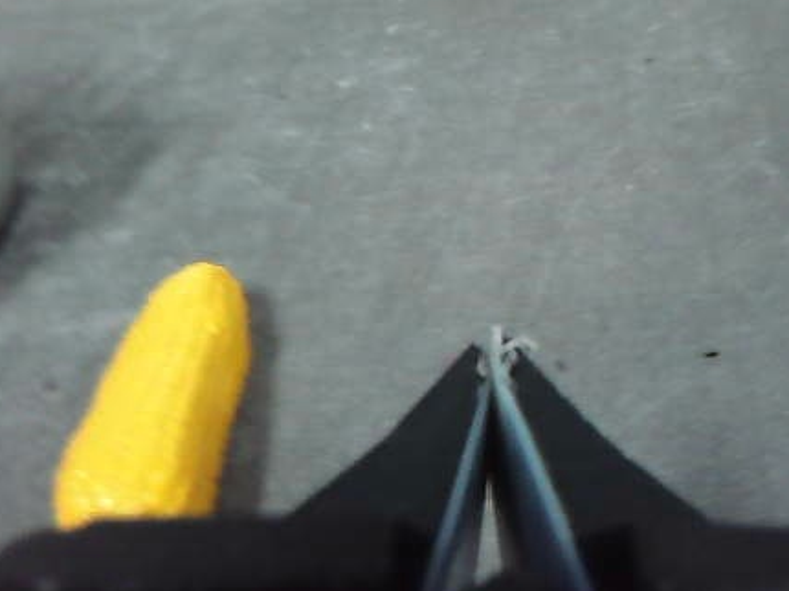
Q1. sideways move needed to align with the corn at column 166, row 399?
A1. 10.4cm to the left.

